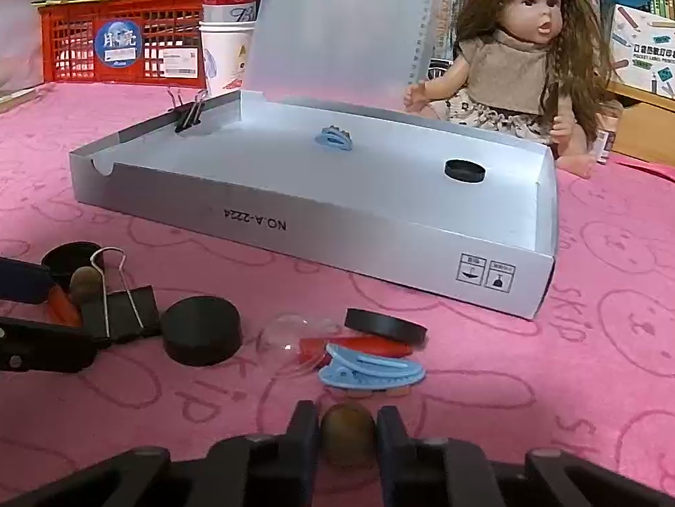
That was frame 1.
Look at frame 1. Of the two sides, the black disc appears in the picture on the left.
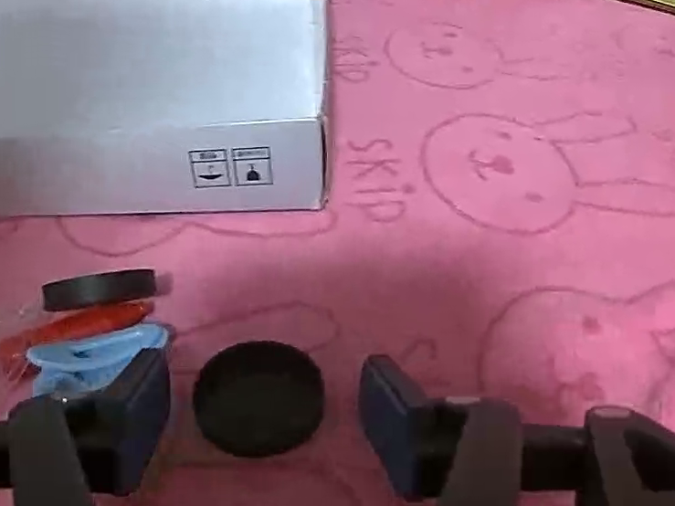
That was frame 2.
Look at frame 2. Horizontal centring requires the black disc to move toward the right.
